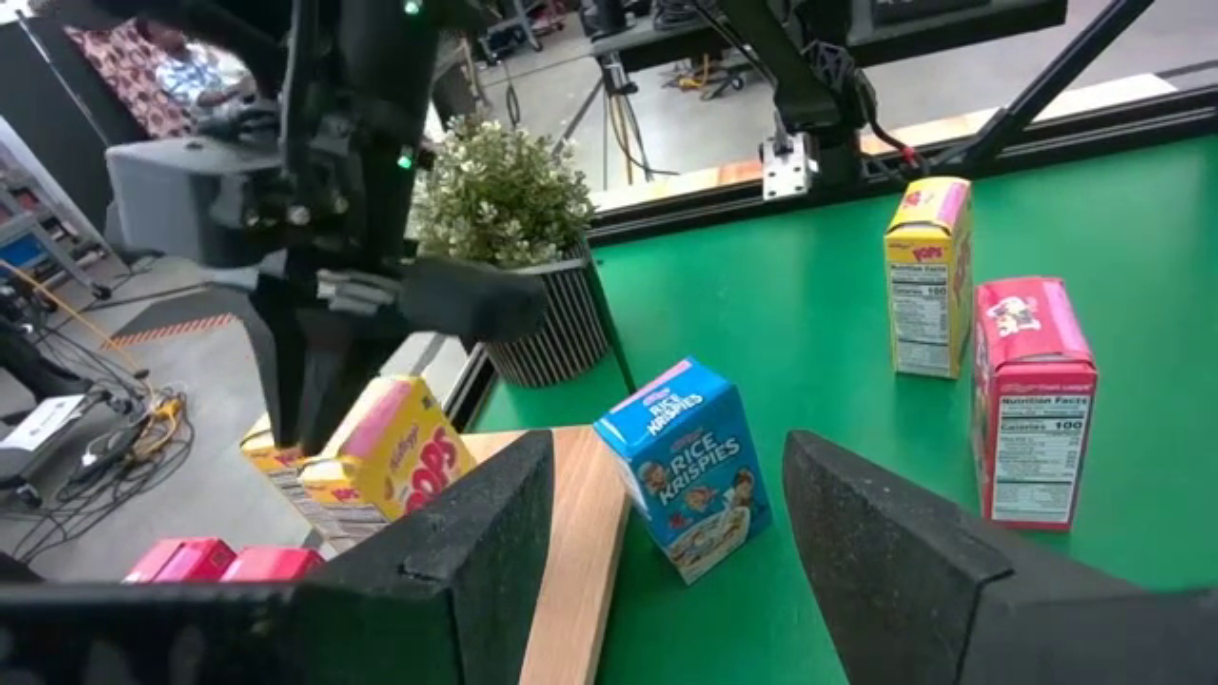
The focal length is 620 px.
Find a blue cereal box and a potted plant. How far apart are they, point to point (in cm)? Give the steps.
Blue cereal box: at (674, 430), depth ≈ 32.1 cm
Potted plant: at (501, 215), depth ≈ 49.0 cm
Gap across the image ≈ 19.1 cm
Depth gap = 49.0 − 32.1 = 16.9 cm
Distance = √(gap across the image² + depth gap²) = √(19.1² + 16.9²) = 25.5 cm
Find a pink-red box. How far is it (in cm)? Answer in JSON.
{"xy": [263, 564], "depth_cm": 26.1}
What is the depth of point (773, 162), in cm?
76.1
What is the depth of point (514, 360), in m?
0.571
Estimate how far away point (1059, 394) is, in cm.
28.1
